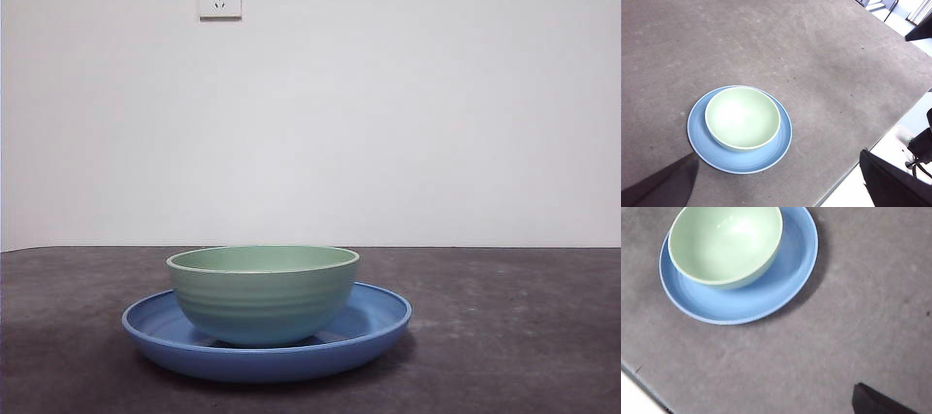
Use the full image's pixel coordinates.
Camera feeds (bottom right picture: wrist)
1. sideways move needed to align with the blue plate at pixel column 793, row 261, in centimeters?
Just about 8.0 cm to the right.
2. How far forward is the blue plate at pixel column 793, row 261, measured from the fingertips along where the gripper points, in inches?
11.9 in more.
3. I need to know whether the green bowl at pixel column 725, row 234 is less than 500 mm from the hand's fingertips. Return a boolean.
True
